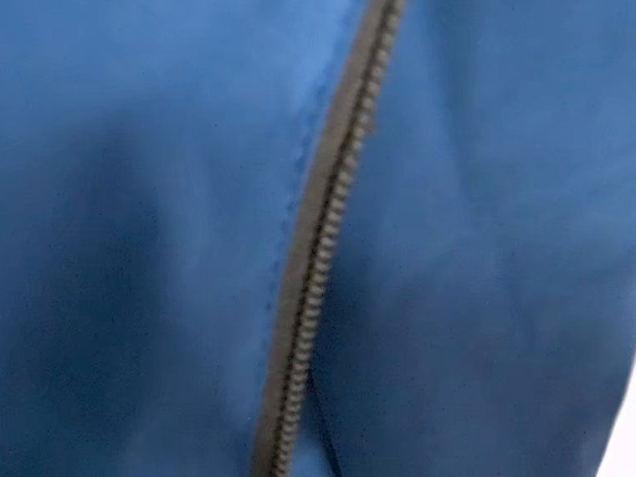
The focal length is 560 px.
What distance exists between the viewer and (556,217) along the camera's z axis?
0.19m

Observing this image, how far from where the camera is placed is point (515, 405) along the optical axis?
22.7 centimetres

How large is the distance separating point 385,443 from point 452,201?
92 mm

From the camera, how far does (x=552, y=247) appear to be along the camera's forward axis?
197 millimetres

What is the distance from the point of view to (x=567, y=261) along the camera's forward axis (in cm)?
20.0

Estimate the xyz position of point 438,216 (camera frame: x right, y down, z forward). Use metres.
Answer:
(0.032, -0.005, 0.185)

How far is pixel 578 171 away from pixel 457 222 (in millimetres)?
30

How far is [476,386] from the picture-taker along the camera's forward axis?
0.718 ft

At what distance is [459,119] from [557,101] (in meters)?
0.02

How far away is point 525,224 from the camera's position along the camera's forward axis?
0.627 ft

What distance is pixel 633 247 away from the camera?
203mm

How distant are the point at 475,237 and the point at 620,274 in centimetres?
4.8

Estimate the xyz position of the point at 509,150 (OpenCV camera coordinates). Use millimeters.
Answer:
(47, -20, 177)

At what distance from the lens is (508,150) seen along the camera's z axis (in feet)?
0.58

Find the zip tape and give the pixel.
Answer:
[302, 293]
